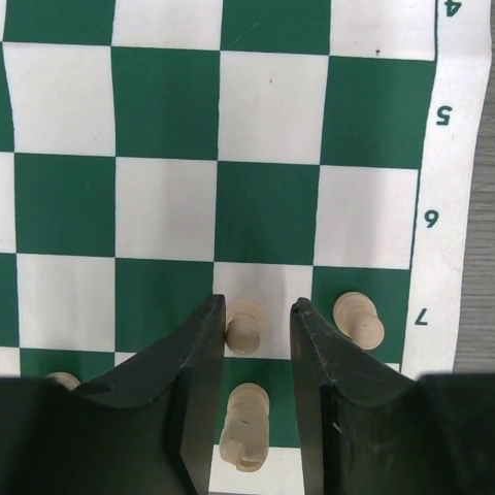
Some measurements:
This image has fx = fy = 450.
Q1. You're trying to reach the board at column 140, row 104. Move left or right?
A1. left

Q2. Please estimate how far the board at column 140, row 104 lies ahead of the gripper tips along its pointing axis.
A2. 5.9 cm

